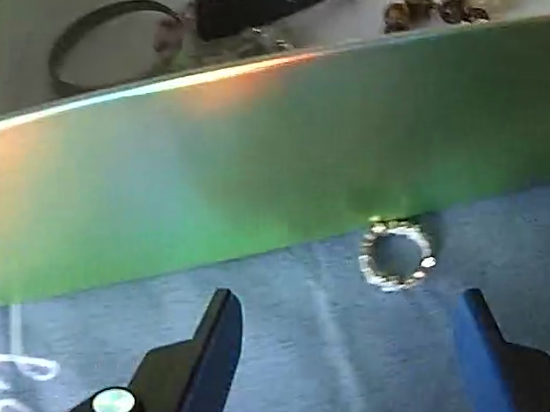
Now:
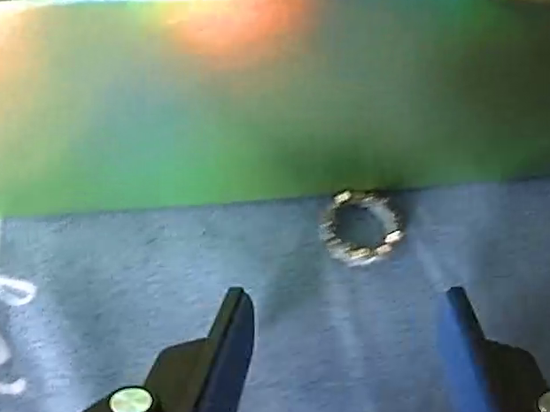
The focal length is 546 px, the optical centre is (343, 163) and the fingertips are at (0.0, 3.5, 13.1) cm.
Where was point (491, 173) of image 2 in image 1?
[489, 188]
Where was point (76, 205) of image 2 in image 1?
[86, 282]
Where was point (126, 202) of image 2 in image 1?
[133, 273]
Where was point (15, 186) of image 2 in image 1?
[26, 274]
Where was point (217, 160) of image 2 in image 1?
[213, 223]
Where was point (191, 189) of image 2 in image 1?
[193, 252]
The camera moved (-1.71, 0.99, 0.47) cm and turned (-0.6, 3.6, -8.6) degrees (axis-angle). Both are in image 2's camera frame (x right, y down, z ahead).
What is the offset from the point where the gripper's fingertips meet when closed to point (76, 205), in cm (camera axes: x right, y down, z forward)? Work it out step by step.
In image 1: (86, 282)
Lens distortion: too large to triangulate
Depth: about 13.5 cm
Right of the camera: about -7.2 cm
Down from the camera: about 1.1 cm
Offset = (right, down, depth) - fingertips = (-7.2, 1.1, 13.5) - (0.0, 3.5, 13.1) = (-7.2, -2.4, 0.4) cm
Between the fingers? no
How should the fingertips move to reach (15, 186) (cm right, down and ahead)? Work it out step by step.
In image 1: (26, 274)
Lens distortion: too large to triangulate
Depth: about 12.2 cm
Right of the camera: about -8.4 cm
Down from the camera: about 0.6 cm
Offset = (right, down, depth) - fingertips = (-8.4, 0.6, 12.2) - (0.0, 3.5, 13.1) = (-8.4, -2.9, -0.9) cm
Between the fingers? no
